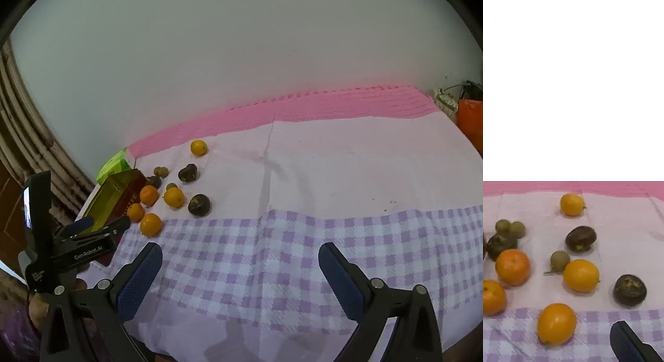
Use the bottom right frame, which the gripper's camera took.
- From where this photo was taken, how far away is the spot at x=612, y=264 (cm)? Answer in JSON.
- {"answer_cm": 26.7}
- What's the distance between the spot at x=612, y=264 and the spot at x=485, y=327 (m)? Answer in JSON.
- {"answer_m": 0.176}
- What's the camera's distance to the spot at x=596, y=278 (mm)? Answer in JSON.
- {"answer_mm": 221}
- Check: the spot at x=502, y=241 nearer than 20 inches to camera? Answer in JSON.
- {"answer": true}
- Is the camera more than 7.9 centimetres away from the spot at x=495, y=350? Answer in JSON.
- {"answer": true}
